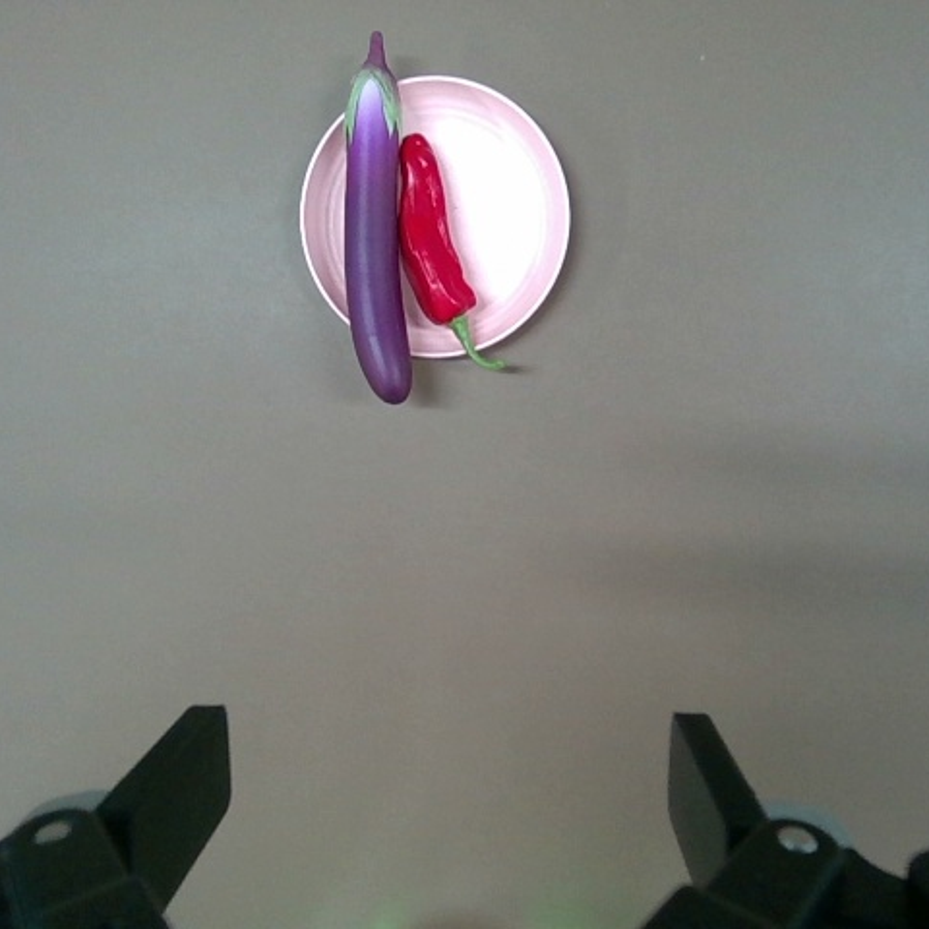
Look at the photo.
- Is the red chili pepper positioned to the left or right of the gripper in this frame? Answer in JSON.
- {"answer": "left"}
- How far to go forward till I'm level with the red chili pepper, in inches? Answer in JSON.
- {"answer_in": 15.2}
